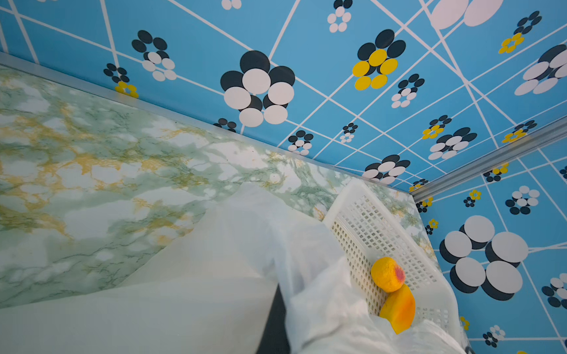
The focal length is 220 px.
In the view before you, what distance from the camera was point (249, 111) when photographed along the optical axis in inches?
19.14

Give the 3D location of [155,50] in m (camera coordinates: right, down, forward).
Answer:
(-0.215, -0.201, 0.364)

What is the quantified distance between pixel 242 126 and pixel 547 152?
2.736 ft

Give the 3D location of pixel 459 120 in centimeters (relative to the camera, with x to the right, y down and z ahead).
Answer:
(45.9, -13.7, 55.3)

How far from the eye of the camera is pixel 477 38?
0.38 metres

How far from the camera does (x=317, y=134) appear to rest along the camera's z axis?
0.56 meters

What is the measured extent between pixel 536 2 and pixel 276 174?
53.7 cm

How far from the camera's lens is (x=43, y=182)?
0.983 ft

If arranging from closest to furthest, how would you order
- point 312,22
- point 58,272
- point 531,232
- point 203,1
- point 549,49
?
1. point 58,272
2. point 203,1
3. point 312,22
4. point 549,49
5. point 531,232

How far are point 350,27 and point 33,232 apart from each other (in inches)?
20.04

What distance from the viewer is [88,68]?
1.254ft

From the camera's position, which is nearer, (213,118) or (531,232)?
(213,118)

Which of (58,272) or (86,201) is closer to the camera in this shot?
(58,272)

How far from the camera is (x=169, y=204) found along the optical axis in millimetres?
369

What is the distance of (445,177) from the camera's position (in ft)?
2.54

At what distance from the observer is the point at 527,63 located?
422 millimetres

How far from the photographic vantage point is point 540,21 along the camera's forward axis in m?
0.35

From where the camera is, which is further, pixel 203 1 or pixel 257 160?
pixel 257 160

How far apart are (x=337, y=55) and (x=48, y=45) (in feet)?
1.56

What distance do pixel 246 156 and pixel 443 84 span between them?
1.484ft

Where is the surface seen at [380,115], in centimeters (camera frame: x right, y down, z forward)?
(23.8, -14.1, 52.5)

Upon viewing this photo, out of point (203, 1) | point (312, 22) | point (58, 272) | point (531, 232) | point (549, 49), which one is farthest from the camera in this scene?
point (531, 232)

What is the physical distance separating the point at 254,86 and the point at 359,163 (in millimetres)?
410
